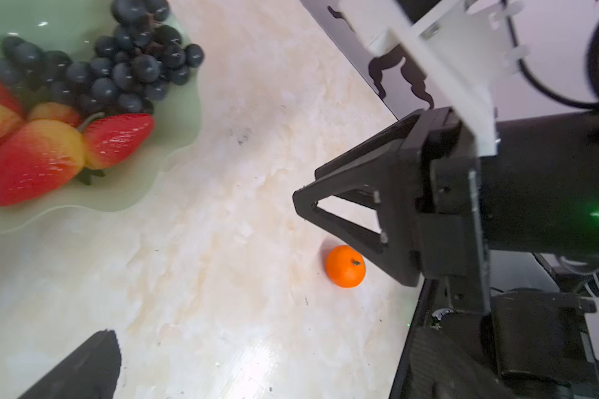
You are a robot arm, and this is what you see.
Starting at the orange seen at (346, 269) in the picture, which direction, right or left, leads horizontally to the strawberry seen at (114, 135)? left
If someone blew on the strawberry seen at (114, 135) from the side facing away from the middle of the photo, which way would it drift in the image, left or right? right
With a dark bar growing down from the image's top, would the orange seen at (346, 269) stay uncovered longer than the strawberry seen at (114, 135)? yes
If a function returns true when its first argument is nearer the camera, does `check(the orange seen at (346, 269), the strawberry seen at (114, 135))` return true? no
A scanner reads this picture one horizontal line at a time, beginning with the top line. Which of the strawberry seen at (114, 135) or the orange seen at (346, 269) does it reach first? the strawberry
